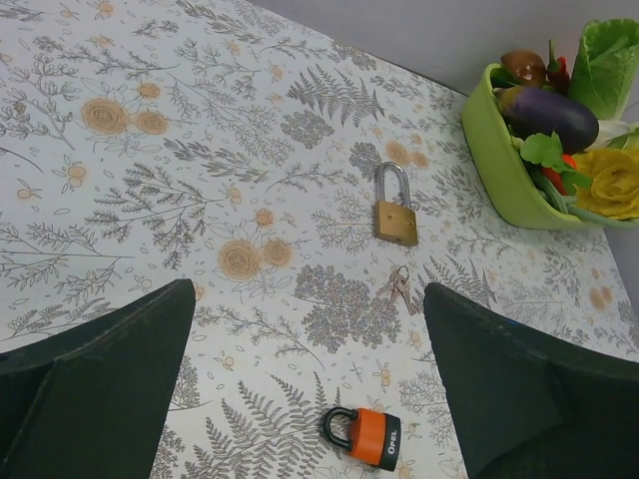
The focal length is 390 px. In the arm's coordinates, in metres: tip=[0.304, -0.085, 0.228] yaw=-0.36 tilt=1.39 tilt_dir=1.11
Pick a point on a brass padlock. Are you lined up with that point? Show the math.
Brass padlock: at (395, 225)
Going straight down, the gripper lands at: (184, 371)
Offset right in the image ~ 0.213 m
Offset up in the image ~ 0.183 m
Image right, in the arm's axes = (cos(yaw), sin(yaw)) = (cos(-0.36), sin(-0.36)) = (0.936, -0.352)
Image up, in the arm's axes = (-sin(yaw), cos(yaw)) = (0.352, 0.936)
Move = offset right * image right + offset up * image up = 0.213 * (0.936, -0.352) + 0.183 * (0.352, 0.936) = (0.264, 0.096) m
New position = tip + move = (0.304, -0.085) + (0.264, 0.096) = (0.568, 0.011) m
Distance to move = sqrt(0.264**2 + 0.096**2) = 0.281 m
Lined up (within 0.02 m)? 0.281 >= 0.02, so no
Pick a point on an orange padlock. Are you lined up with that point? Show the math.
Orange padlock: at (373, 439)
Going straight down, the gripper lands at: (184, 371)
Offset right in the image ~ 0.165 m
Offset up in the image ~ -0.047 m
Image right, in the arm's axes = (cos(yaw), sin(yaw)) = (cos(-0.36), sin(-0.36)) = (0.936, -0.352)
Image up, in the arm's axes = (-sin(yaw), cos(yaw)) = (0.352, 0.936)
Move = offset right * image right + offset up * image up = 0.165 * (0.936, -0.352) + (-0.047) * (0.352, 0.936) = (0.138, -0.102) m
New position = tip + move = (0.304, -0.085) + (0.138, -0.102) = (0.442, -0.187) m
Distance to move = sqrt(0.138**2 + (-0.102)**2) = 0.172 m
Lined up (within 0.02 m)? 0.172 >= 0.02, so no
